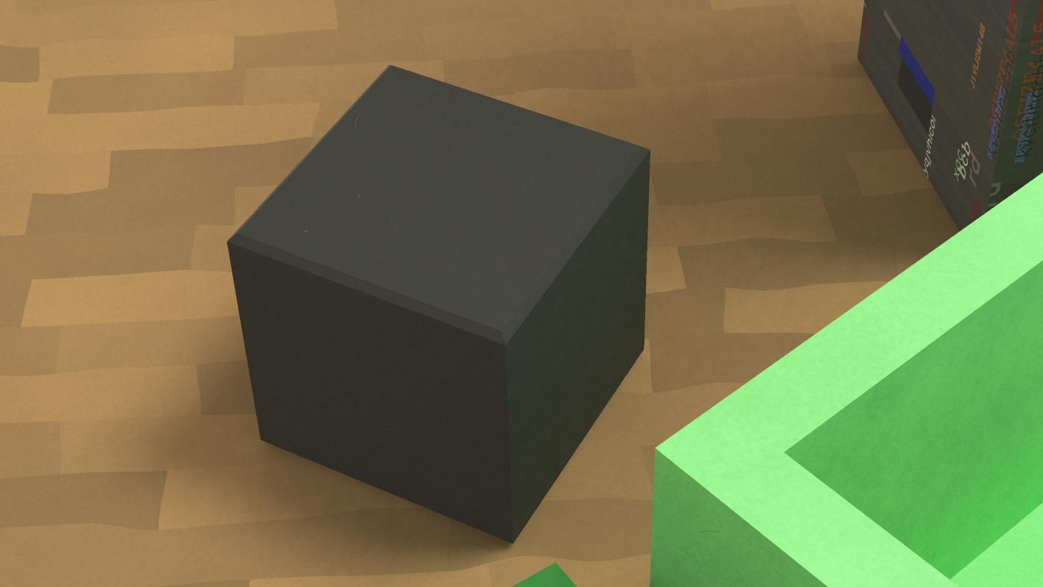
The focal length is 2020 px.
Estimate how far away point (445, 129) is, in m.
0.359
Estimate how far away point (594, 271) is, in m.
0.350
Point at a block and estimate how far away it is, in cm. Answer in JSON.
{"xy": [445, 296], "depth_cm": 32.9}
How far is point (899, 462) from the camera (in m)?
0.305
